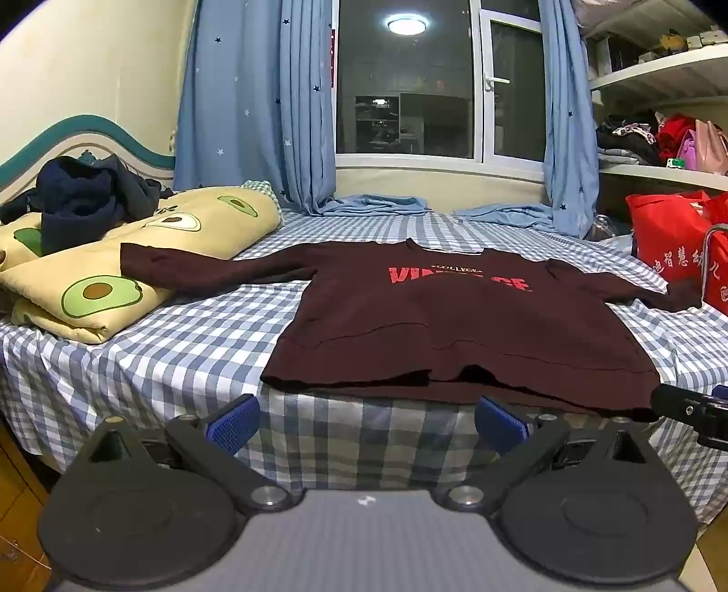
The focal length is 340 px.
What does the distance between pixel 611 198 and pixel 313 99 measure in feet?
5.197

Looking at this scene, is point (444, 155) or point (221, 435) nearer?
point (221, 435)

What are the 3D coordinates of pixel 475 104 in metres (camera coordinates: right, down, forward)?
(0.601, -1.173, 1.541)

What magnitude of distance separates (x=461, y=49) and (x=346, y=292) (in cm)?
183.6

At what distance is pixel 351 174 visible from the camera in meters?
1.659

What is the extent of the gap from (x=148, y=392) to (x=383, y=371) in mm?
275

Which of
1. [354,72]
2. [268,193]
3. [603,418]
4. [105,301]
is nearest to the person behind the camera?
[603,418]

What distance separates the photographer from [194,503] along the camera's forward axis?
5.1 cm

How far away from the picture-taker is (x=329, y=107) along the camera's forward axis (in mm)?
1430

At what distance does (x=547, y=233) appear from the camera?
129.1 centimetres

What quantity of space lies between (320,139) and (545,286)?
1.269m

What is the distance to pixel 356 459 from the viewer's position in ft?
1.126

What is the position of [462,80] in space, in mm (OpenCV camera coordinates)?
(535, -1323, 1512)

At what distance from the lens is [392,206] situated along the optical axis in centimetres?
159.1

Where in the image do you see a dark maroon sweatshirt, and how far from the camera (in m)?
(446, 319), 0.408 m

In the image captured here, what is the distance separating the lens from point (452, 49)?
143.7 cm

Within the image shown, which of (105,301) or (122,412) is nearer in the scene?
(122,412)

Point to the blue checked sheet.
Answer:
(182,337)

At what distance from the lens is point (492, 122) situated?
5.107ft

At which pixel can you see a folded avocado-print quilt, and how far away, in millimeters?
(98, 266), 441 millimeters
